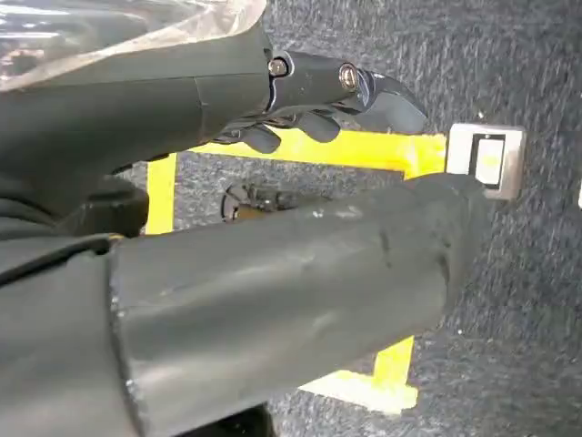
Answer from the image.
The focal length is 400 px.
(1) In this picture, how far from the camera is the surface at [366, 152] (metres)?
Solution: 0.717 metres or so.
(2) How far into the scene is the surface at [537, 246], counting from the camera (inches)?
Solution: Depth: 25.9 inches.
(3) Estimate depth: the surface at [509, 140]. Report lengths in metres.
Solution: Maybe 0.652 metres.
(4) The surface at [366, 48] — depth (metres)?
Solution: That's 0.698 metres.
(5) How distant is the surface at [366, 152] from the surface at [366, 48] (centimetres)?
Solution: About 18.4 centimetres, straight-line.
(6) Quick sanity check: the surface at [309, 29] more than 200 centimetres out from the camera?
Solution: No.
